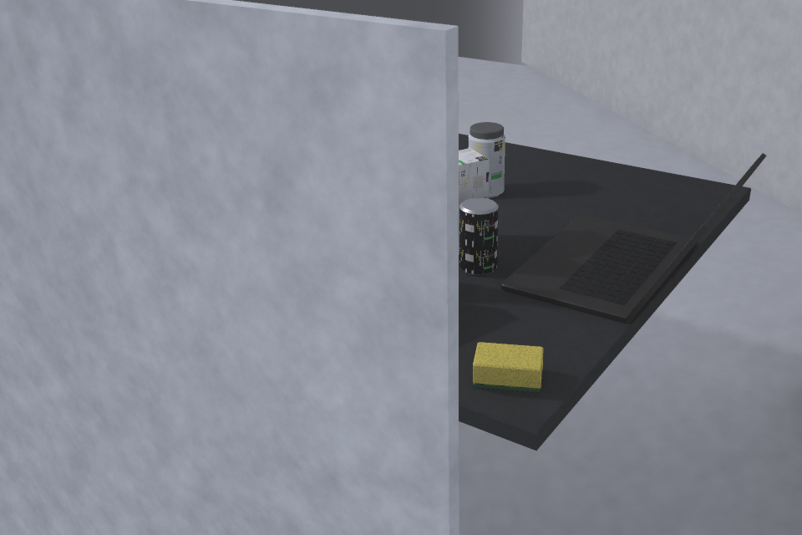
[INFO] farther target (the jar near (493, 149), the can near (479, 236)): the jar
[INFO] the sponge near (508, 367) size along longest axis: 0.09 meters
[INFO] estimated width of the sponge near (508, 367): 0.07 meters
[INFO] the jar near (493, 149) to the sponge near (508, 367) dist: 0.69 meters
